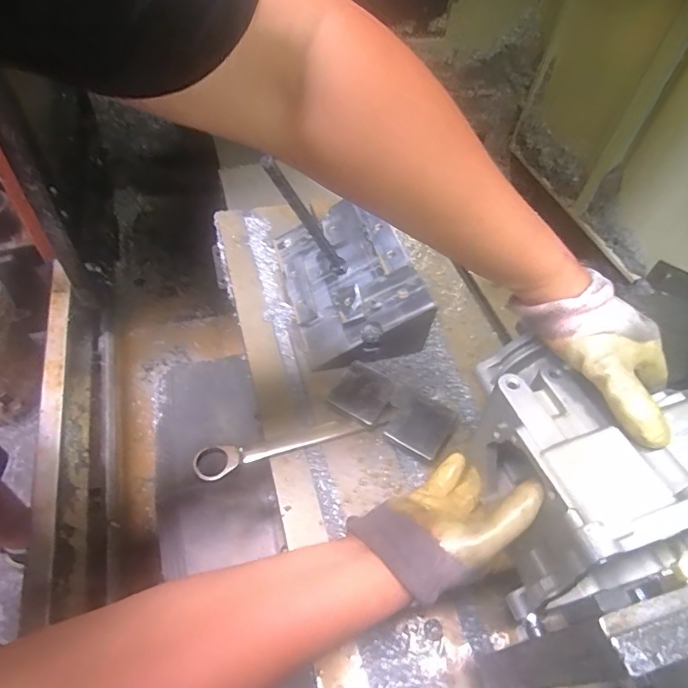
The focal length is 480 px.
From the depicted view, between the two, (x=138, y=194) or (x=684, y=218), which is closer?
(x=684, y=218)

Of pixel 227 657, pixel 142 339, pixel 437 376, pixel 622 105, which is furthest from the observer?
pixel 622 105

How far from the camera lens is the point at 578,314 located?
35.9cm

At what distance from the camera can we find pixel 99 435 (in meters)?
0.917

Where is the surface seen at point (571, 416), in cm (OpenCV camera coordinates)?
(17.6, 5.6, 37.4)

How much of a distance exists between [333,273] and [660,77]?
1.149 m

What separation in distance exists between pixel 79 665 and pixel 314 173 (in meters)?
0.335

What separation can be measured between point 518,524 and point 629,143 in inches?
56.52

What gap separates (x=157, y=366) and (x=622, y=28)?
1.525 m

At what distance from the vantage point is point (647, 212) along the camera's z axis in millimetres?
1348

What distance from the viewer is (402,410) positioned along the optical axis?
1.984 feet

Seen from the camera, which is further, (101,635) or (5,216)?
(5,216)

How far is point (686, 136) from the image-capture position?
4.005 feet

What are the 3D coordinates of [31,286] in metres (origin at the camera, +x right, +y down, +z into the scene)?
(-1.032, -0.189, 1.558)

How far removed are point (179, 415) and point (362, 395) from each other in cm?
45.9

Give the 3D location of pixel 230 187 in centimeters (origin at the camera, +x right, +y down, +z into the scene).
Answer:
(-24.7, -34.1, 104.2)

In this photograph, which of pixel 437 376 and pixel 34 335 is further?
pixel 34 335

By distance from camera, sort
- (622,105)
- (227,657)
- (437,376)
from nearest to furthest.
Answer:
(227,657), (437,376), (622,105)

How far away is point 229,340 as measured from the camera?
1.213 m

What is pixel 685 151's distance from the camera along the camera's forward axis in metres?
1.229

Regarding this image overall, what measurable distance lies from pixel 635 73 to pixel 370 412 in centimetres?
133.2

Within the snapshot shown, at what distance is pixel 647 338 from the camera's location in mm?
373

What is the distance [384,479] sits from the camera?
1.872 ft
